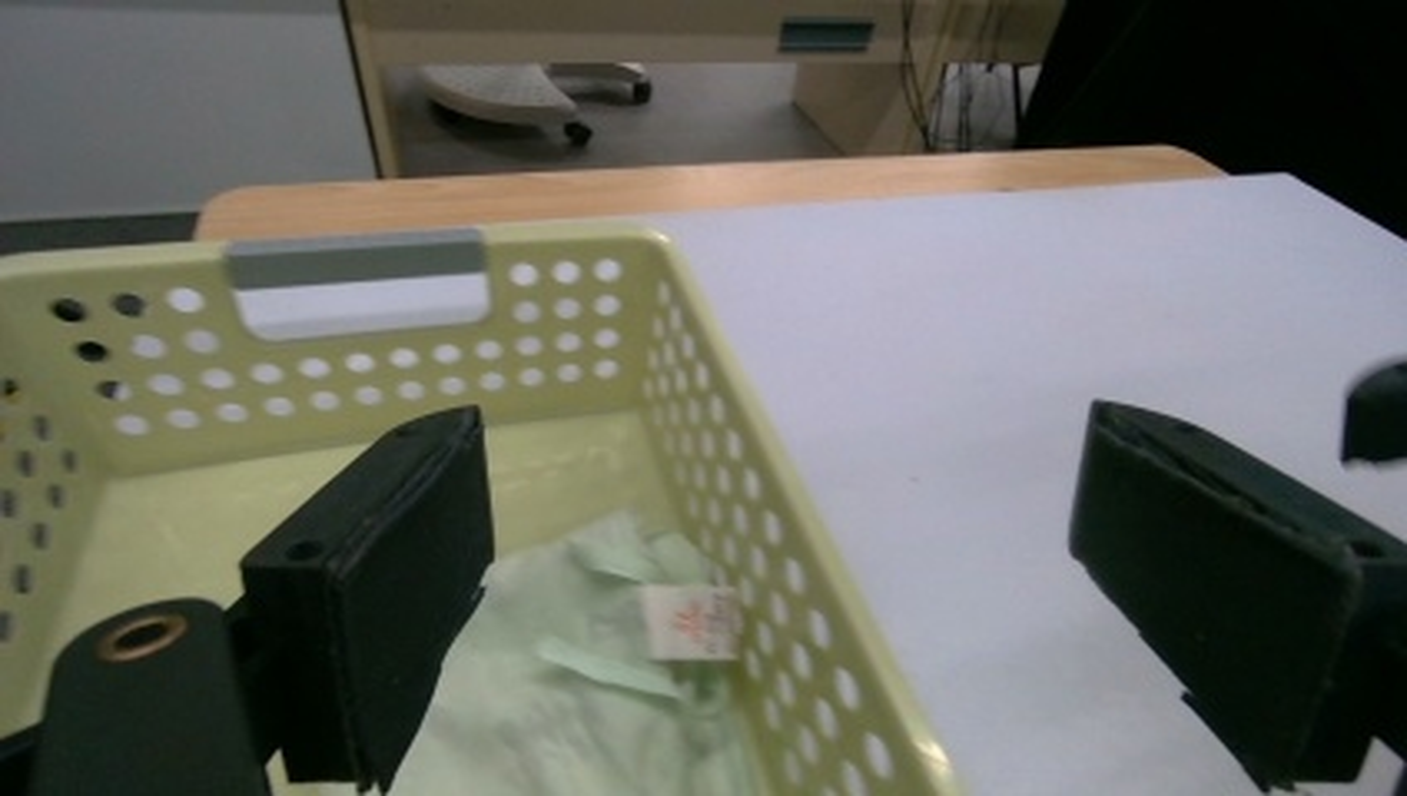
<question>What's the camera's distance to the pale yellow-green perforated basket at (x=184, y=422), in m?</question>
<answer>0.249 metres</answer>
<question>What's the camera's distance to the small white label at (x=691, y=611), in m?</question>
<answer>0.208 metres</answer>
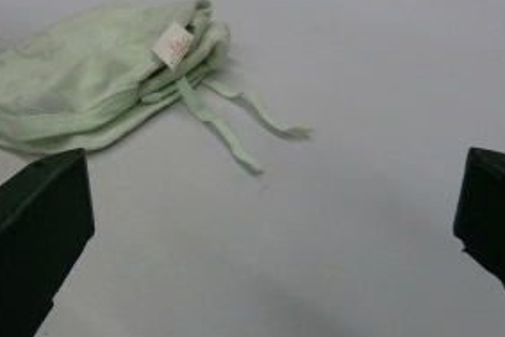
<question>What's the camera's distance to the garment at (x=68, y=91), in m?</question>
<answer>0.208 metres</answer>
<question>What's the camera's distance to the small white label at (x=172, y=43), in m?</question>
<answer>0.204 metres</answer>
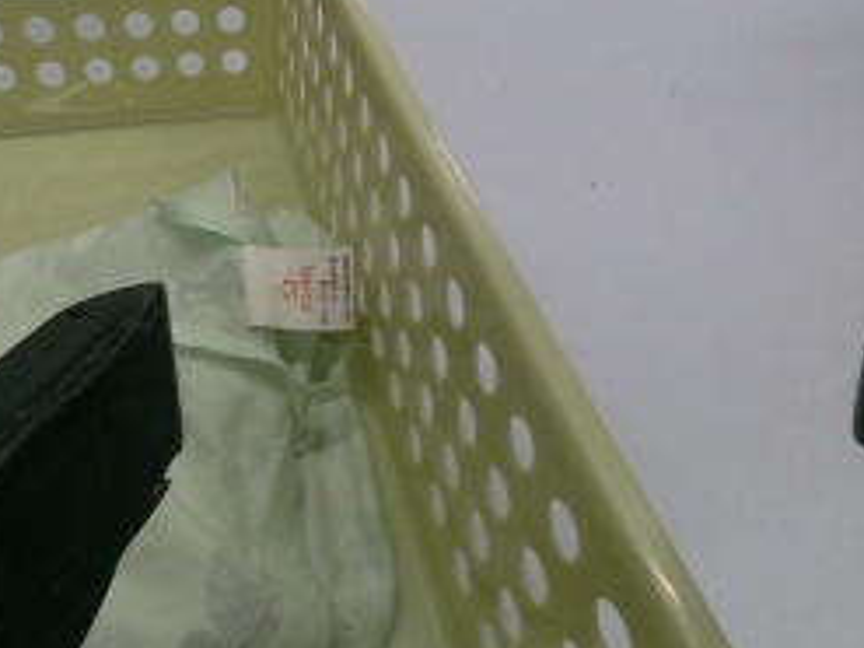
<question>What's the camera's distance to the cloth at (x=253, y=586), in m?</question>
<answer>0.143 metres</answer>
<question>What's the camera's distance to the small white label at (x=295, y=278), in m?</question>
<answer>0.185 metres</answer>
